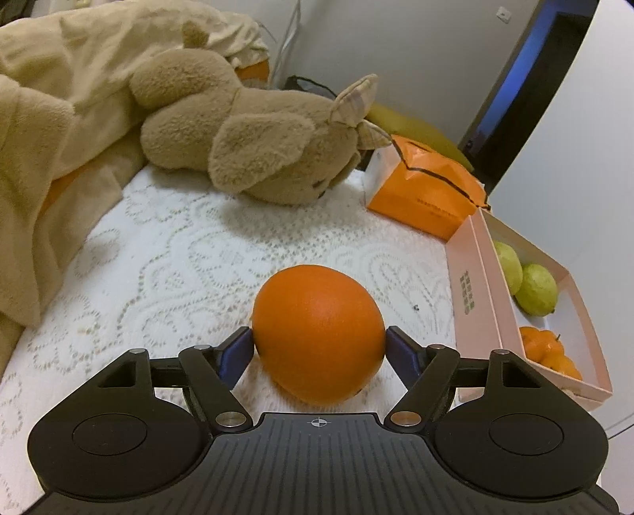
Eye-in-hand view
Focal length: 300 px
Q: I need the image direction: is the pink box seen at (489, 319) up or down from the orange package seen at (417, 186) in this shot?
a) down b) up
A: a
Q: if the fingers only open to 0.1 m, is the large orange seen at (317, 324) too wide for them?
a) No b) Yes
A: a
Q: Given that the beige plush dog seen at (280, 147) won't move, must the orange package seen at (417, 186) go left or right to reach it?
a) left b) right
A: a
Q: To get the pink box seen at (489, 319) to the horizontal middle of the wrist-camera image, which way does it need to be moved sideways?
a) left b) right
A: a
Q: would the large orange seen at (317, 324) travel farther from the camera or closer to it on its way to the beige plush dog seen at (280, 147)?
a) closer b) farther
A: b
Q: For the large orange seen at (317, 324) to reach the beige plush dog seen at (280, 147), which vertical direction in the image does it need to move?
a) down b) up
A: b
Q: From the camera's view, compared with the large orange seen at (317, 324), is the pink box seen at (489, 319) right or left?
a) left b) right
A: b
